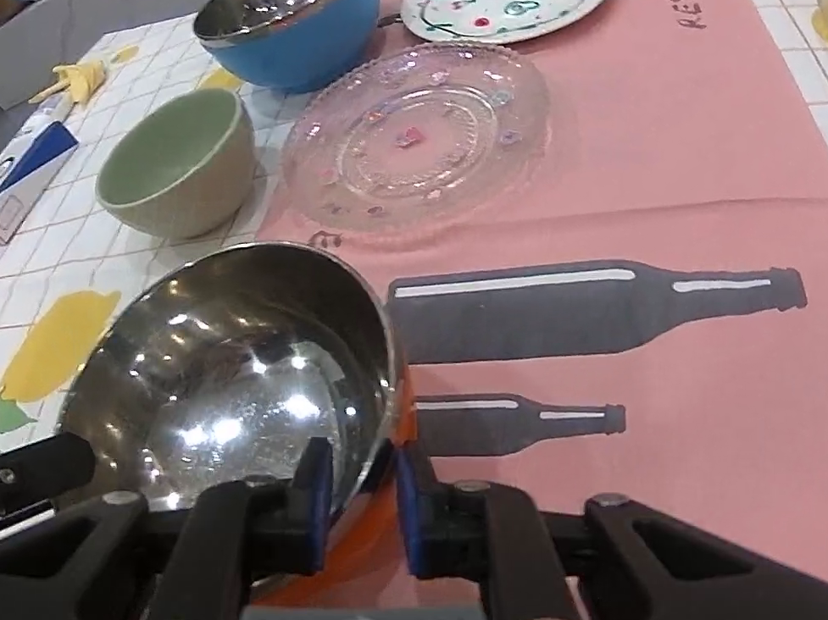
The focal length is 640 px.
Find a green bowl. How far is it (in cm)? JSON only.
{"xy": [164, 197], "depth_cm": 29.8}
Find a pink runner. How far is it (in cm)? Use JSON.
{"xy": [687, 155], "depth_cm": 25.3}
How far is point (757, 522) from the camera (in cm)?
16.2
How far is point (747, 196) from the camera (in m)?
0.228
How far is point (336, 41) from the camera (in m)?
0.358
